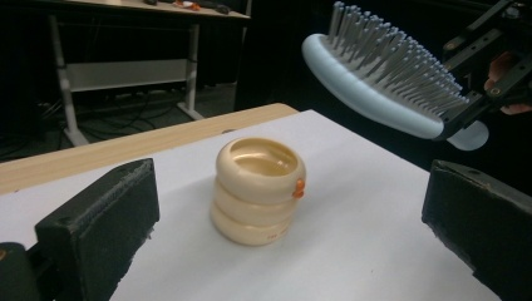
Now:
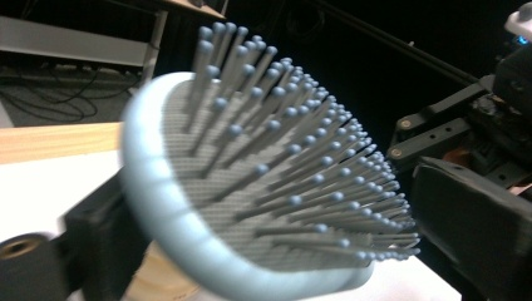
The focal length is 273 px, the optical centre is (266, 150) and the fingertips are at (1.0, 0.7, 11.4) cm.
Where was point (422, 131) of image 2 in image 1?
[464, 46]
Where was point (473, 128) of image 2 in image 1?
[505, 32]
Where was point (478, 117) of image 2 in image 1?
[508, 22]
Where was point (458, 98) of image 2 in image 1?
[489, 14]
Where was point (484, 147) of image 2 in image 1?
[519, 44]
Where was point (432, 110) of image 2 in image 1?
[469, 30]
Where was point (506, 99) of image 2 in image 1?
[526, 3]
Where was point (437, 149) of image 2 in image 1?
[480, 57]
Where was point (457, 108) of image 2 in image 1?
[489, 22]
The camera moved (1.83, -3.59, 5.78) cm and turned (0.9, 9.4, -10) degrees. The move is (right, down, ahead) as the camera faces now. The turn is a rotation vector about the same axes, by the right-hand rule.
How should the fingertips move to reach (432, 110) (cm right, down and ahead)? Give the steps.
Same point in image 1: (469, 30)
Lens distortion: too large to triangulate
Depth by eye ≈ 17.0 cm
Right of the camera = (x - centre x) · depth / focal length = (432 - 266) · 17.0 / 273 = 10.3 cm
Down from the camera = (y - centre y) · depth / focal length = (110 - 150) · 17.0 / 273 = -2.5 cm
Offset = (right, down, depth) - fingertips = (10.3, -2.5, 17.0) - (1.0, 0.7, 11.4) = (9.3, -3.2, 5.6) cm
Between the fingers? no
